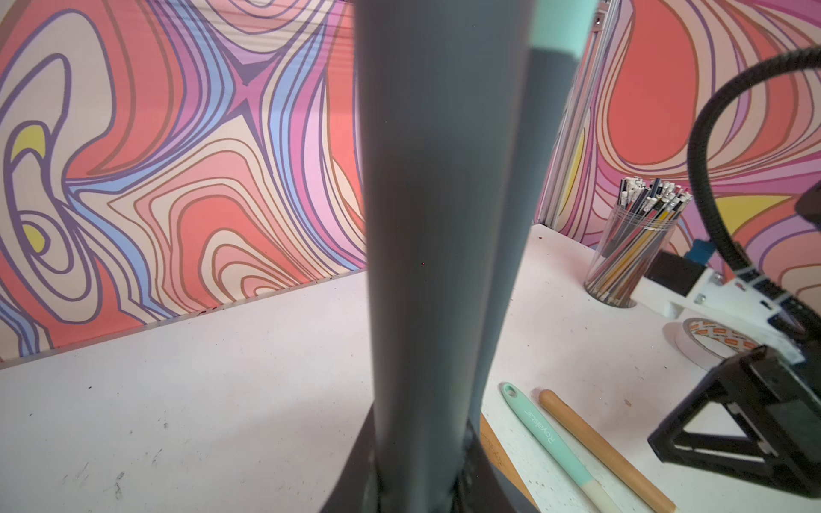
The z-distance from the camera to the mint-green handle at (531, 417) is 12.2 inches.
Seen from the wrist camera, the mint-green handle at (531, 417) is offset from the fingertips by 5.1 inches to the right.
